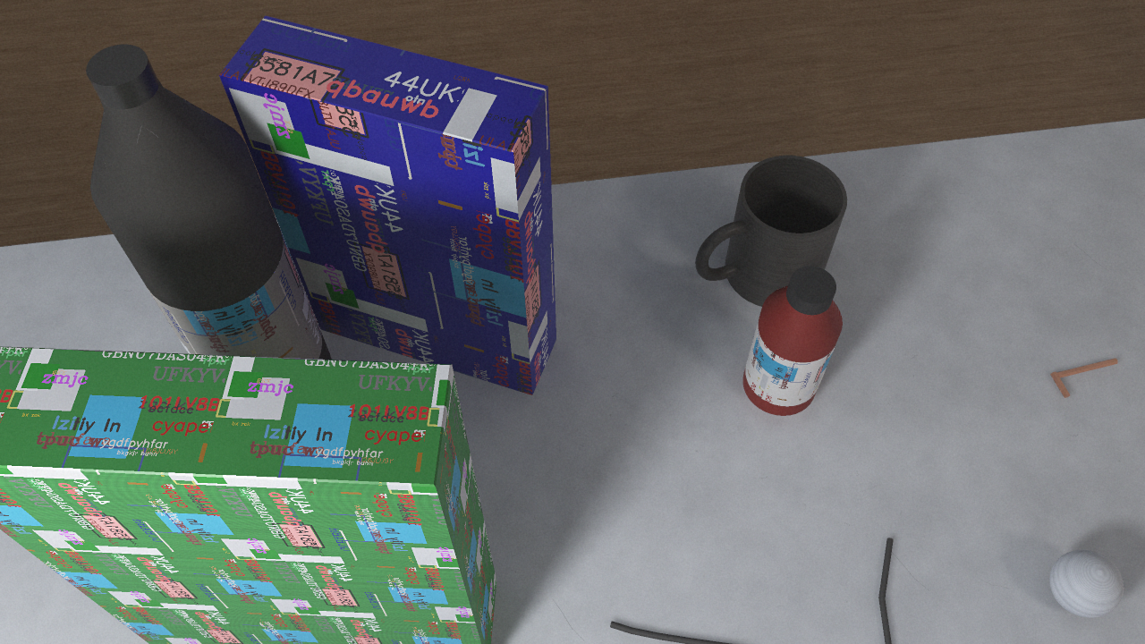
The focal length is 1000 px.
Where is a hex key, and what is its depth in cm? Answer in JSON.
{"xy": [1078, 370], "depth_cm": 75.4}
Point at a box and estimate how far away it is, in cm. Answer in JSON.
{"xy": [406, 196], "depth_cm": 59.3}
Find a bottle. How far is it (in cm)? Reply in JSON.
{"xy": [793, 343], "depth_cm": 66.2}
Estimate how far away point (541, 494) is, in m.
0.706
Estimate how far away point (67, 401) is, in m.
0.421
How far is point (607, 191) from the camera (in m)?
0.858
